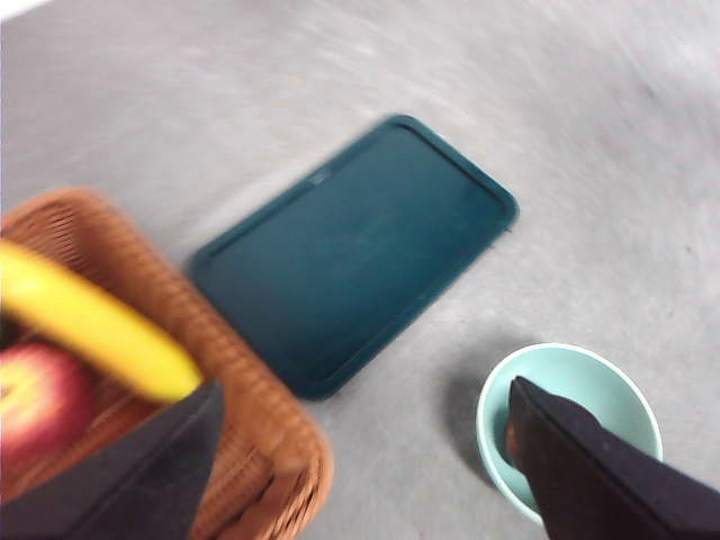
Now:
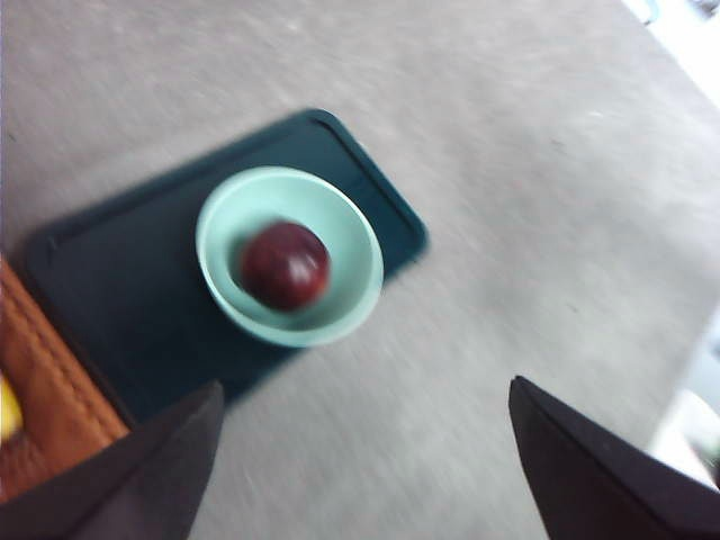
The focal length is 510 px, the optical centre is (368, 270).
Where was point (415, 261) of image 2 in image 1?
[508, 230]
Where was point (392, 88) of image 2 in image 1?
[463, 79]
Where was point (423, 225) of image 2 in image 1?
[511, 196]
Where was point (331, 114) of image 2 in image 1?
[410, 116]
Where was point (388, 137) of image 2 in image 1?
[466, 124]
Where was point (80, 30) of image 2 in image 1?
[202, 99]
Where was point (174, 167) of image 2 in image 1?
[287, 188]
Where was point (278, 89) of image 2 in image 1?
[361, 106]
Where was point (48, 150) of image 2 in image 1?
[194, 194]
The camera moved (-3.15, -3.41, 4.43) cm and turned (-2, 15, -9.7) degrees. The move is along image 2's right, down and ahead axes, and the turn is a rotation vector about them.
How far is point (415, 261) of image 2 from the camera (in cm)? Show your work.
In image 1: (508, 230)
Lens distortion: small
Without the rotation = (508, 230) rotated by (2, -15, 9.7) degrees = (378, 226)
Shift in x = 378 − 415 = -37 px
Pixels from centre = 378 − 368 = 10 px
Depth = (focal length × move right − pixels from centre × move ahead) / shift = (510 × (-3.15) − 10 × 4.43) / (-37) = (-1606.5 − 44.3) / (-37) = -1650.8 / (-37) = 44.6 cm
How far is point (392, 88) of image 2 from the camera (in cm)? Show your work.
In image 1: (463, 79)
Lens distortion: small
Without the rotation = (463, 79) rotated by (2, -15, 9.7) degrees = (361, 70)
Shift in x = 361 − 392 = -31 px
Pixels from centre = 361 − 368 = -7 px
Depth = (focal length × move right − pixels from centre × move ahead) / shift = (510 × (-3.15) − (-7) × 4.43) / (-31) = (-1606.5 − (-31.01)) / (-31) = -1575.49 / (-31) = 50.8 cm
